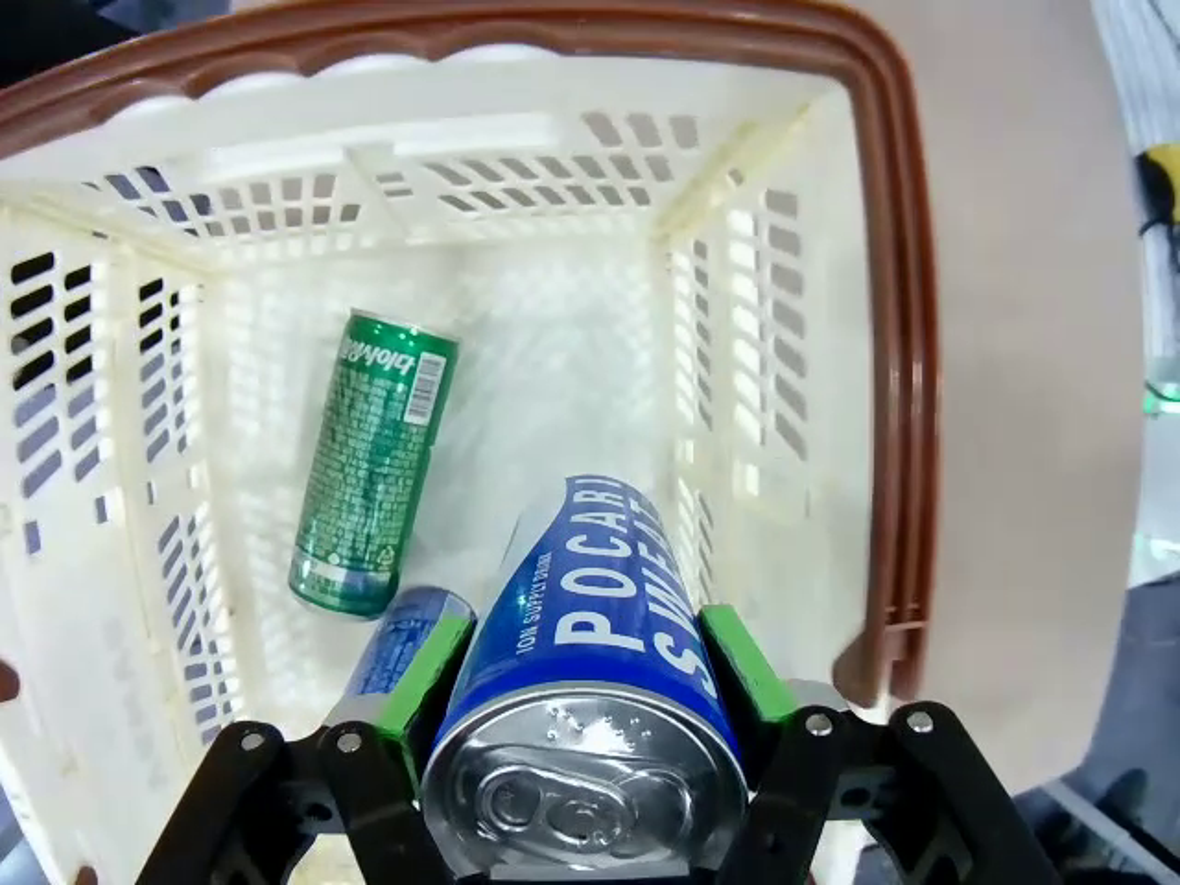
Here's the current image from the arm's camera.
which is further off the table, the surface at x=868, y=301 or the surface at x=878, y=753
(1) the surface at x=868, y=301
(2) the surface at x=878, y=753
2

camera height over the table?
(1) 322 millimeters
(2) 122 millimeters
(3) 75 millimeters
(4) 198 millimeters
1

